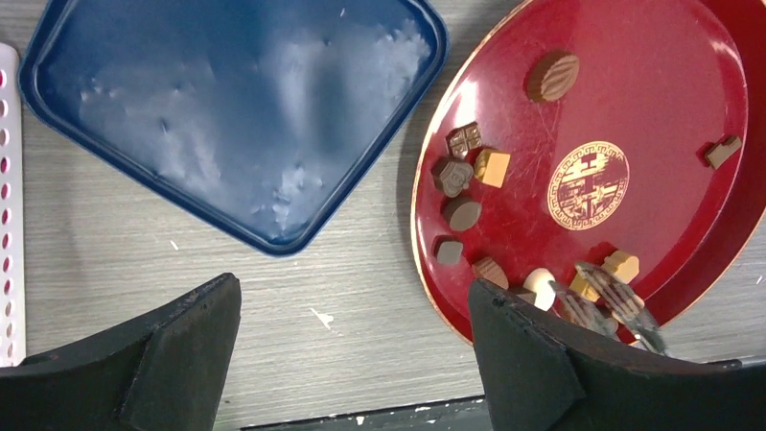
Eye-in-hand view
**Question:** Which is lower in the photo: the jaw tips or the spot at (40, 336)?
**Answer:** the spot at (40, 336)

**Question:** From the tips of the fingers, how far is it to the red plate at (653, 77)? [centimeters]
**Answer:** around 29.4 cm

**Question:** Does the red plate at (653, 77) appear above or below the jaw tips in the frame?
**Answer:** above

